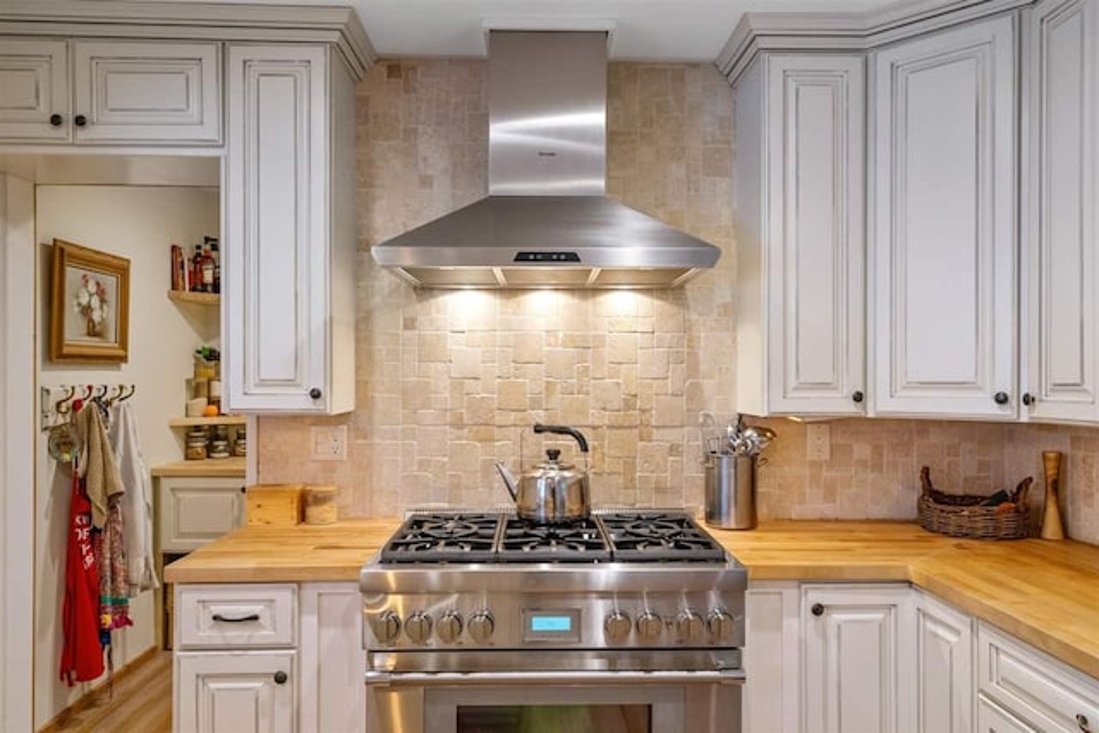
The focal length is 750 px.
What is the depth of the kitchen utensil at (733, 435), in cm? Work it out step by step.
Edge pixels: (735, 413), (732, 452)
Actual size ≈ 12.9 cm
Size in the image = √((735 - 732)² + (452 - 413)²) = 39 px
Distance from the camera = focal length · actual size / size in the image = 750 · 12.9 / 39 = 248.1 cm
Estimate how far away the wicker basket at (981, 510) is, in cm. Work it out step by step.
Edge pixels: (917, 499), (1030, 511)
Actual size ≈ 34.4 cm
Size in the image = √((1030 - 917)² + (511 - 499)²) = 114 px
Distance from the camera = focal length · actual size / size in the image = 750 · 34.4 / 114 = 226.3 cm
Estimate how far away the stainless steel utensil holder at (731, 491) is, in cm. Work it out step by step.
Edge pixels: (731, 453), (731, 530)
Actual size ≈ 24.3 cm
Size in the image = 530 - 453 = 77 px
Distance from the camera = focal length · actual size / size in the image = 750 · 24.3 / 77 = 236.7 cm
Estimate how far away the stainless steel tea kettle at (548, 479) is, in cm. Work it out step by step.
Edge pixels: (543, 423), (543, 524)
Actual size ≈ 30.4 cm
Size in the image = 524 - 423 = 101 px
Distance from the camera = focal length · actual size / size in the image = 750 · 30.4 / 101 = 225.7 cm
